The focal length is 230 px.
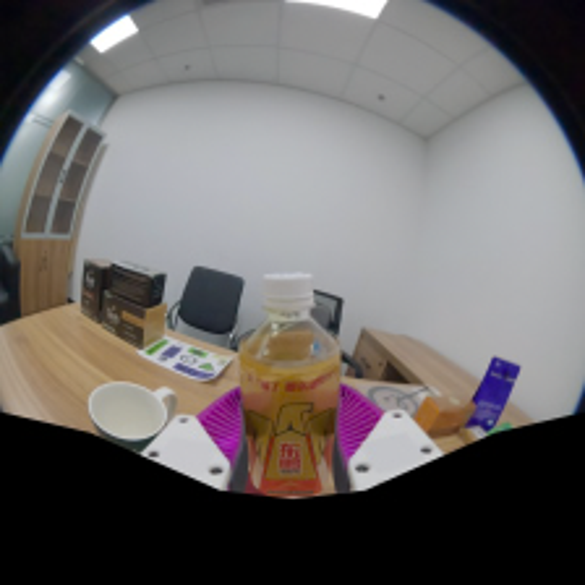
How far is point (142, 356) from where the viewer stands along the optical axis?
0.395m

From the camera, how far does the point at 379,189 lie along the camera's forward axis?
1596 mm

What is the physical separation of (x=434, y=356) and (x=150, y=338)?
132.5 centimetres

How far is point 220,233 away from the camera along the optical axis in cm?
152.0

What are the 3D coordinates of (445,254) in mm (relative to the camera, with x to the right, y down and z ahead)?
(1045, -253, 1308)

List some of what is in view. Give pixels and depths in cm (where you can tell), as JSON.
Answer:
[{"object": "wooden table", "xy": [53, 361]}, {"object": "black office chair", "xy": [207, 301], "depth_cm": 138.7}, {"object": "blue carton", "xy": [494, 393]}, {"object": "clear plastic bottle", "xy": [288, 374]}, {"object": "white cup", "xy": [126, 411], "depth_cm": 18.2}, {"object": "cardboard box", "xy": [134, 317], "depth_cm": 40.9}]

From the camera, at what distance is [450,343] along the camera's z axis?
3.606 feet

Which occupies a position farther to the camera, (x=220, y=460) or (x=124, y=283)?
(x=124, y=283)

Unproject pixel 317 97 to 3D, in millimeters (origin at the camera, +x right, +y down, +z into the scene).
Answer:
(206, -1705, 1445)

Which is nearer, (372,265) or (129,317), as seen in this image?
(129,317)

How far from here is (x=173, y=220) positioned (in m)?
1.467

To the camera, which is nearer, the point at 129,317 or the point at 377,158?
the point at 129,317

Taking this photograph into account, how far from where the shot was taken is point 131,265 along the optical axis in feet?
1.423

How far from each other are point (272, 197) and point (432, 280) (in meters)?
1.288

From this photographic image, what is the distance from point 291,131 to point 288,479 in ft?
6.337

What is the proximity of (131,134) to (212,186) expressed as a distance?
3.937 feet

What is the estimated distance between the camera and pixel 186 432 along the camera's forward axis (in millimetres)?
76

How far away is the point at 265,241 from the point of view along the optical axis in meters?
1.559
